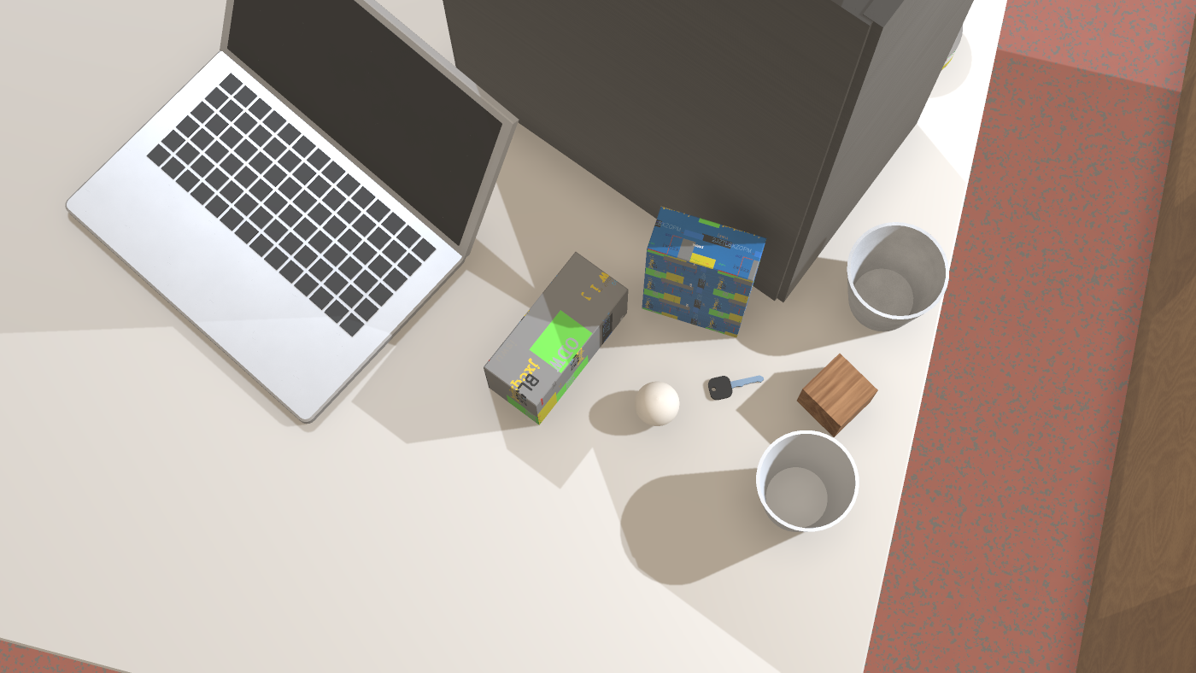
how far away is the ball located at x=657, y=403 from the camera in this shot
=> about 1.48 m
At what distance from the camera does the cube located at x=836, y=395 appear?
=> about 1.48 m
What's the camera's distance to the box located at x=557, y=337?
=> about 1.46 m
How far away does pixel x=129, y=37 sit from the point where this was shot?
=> about 1.62 m
